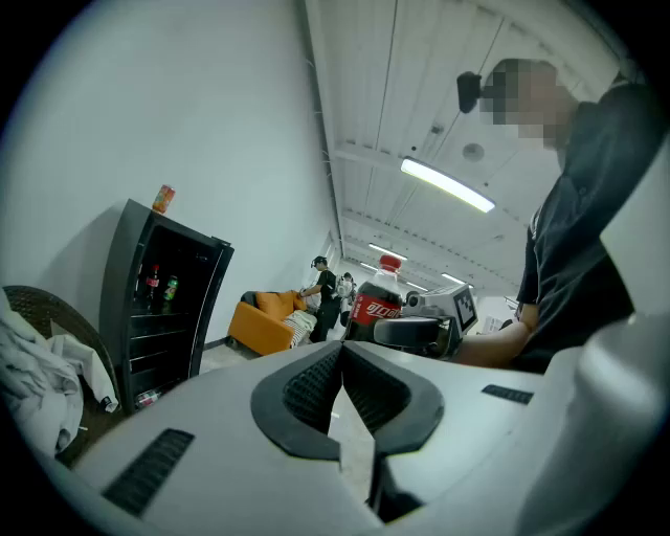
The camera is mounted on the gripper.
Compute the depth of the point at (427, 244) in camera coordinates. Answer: 11.5 ft.
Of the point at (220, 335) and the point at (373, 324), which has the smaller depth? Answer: The point at (373, 324).
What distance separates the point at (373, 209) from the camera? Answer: 10.8 ft.
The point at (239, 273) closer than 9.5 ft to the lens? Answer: Yes.
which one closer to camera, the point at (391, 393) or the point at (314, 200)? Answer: The point at (391, 393).
